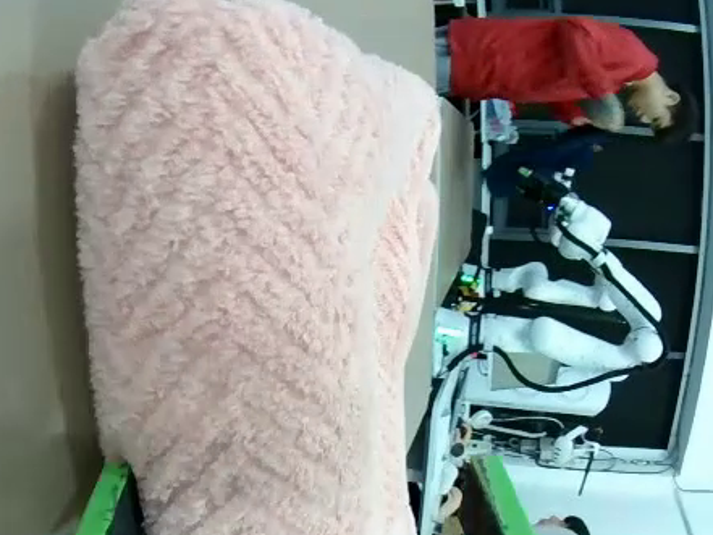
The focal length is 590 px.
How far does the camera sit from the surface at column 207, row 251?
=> Roughly 0.4ft.
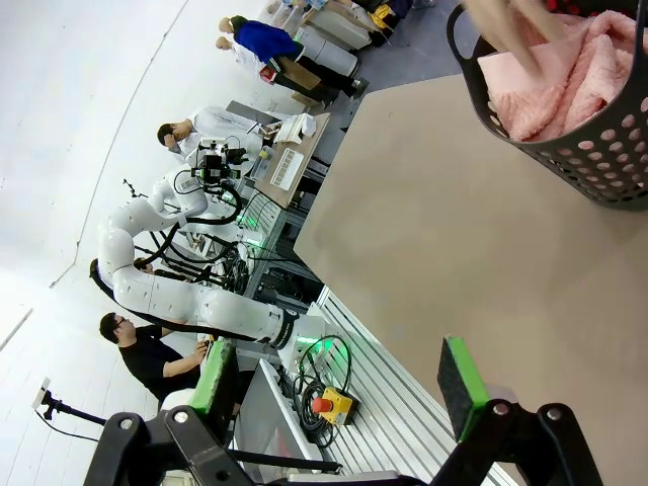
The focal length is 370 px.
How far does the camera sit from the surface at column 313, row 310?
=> Roughly 4.1ft.
